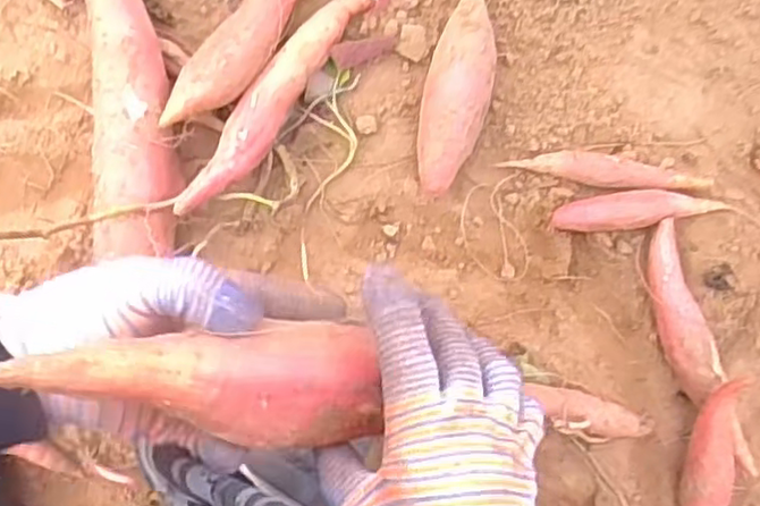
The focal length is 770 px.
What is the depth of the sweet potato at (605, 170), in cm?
56.3
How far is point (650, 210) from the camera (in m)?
0.551
